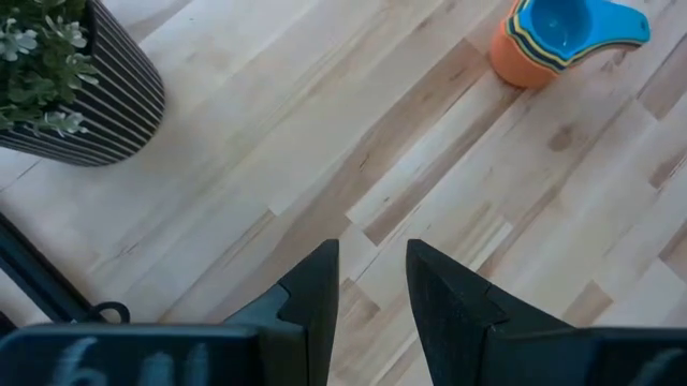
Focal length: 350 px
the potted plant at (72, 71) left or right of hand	Left
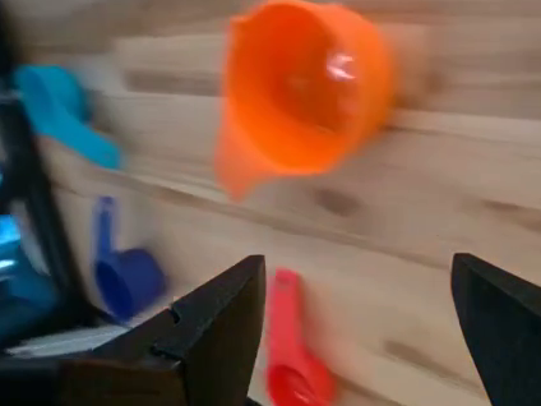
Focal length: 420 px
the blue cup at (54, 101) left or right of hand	Left
